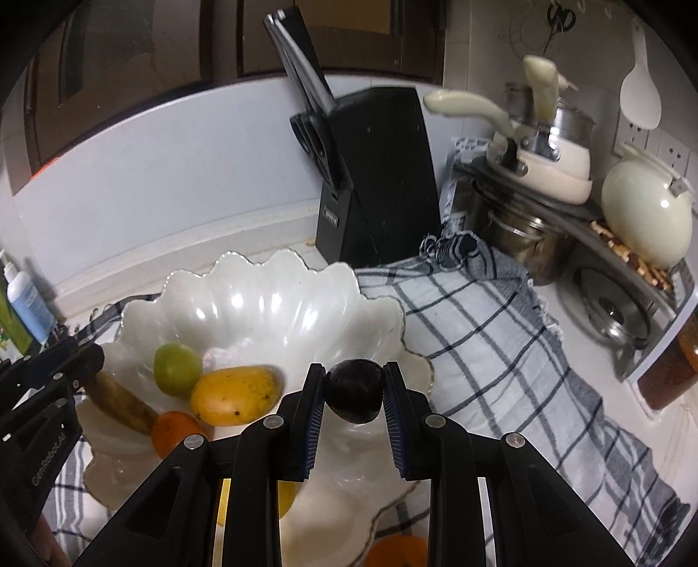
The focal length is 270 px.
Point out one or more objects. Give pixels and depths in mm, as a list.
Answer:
- cloth (480,349): 259 mm
- bowl (262,305): 258 mm
- orange (175,432): 146 mm
- mango (236,395): 177 mm

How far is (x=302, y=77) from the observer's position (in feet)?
0.588

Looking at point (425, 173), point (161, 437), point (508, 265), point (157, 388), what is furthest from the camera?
point (508, 265)

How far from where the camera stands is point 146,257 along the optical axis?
308mm

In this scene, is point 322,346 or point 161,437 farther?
point 322,346

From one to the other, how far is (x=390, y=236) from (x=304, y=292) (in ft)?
0.459

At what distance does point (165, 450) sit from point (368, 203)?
0.304m

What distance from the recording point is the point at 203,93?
8.58 inches

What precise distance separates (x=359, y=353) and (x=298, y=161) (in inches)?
10.85

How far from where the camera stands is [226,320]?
255 millimetres

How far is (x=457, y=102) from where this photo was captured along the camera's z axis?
0.187 m

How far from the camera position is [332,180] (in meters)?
0.277

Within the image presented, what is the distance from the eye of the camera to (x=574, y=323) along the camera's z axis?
28.8cm

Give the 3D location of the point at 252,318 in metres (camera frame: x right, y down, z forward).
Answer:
(-0.101, 0.019, 0.258)

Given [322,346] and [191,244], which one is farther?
[191,244]

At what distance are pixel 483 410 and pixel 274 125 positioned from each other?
15.83 inches

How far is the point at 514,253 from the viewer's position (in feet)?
1.044

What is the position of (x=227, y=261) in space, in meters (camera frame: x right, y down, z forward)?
(-0.129, -0.040, 0.255)
